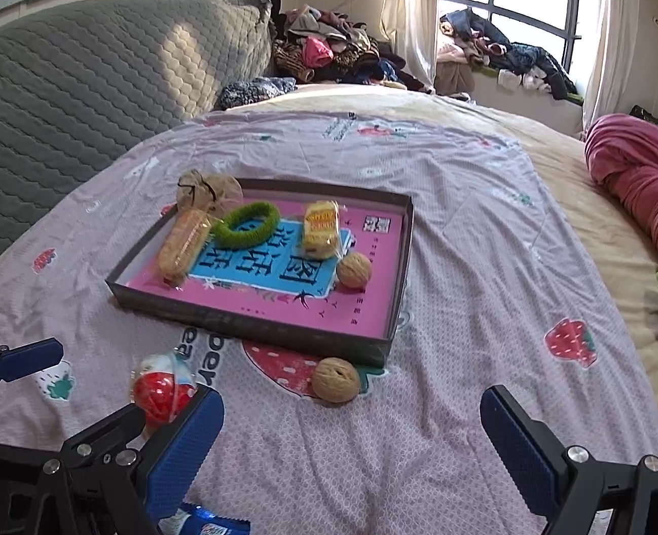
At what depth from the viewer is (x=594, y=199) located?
0.51 m

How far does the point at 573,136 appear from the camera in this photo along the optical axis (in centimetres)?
195.4

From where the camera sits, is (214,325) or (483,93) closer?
(214,325)

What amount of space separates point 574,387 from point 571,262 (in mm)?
207

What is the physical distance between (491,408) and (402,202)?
0.32 meters

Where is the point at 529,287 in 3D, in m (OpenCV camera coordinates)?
(0.217, 0.017, 0.288)

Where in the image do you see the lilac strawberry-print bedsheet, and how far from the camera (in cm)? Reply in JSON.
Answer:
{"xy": [458, 248], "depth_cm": 34.0}

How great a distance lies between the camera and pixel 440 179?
0.45 m

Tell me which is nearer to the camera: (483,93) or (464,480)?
(464,480)

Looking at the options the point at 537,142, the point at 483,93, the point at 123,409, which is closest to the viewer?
the point at 123,409

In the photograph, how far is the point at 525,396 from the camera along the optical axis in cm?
19.1

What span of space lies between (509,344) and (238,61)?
4.841ft

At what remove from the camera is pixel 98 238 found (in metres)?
0.39

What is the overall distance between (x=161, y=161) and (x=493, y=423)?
2.342ft

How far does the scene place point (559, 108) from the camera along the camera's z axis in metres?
1.88

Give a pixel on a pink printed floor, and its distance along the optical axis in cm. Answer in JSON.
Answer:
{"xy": [255, 323], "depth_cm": 23.8}

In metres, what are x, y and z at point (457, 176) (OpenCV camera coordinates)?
(0.213, -0.159, 0.480)

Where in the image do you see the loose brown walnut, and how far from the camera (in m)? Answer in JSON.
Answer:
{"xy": [336, 379], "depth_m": 0.201}

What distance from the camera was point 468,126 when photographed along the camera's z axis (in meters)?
0.87

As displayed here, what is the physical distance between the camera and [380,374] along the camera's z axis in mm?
226
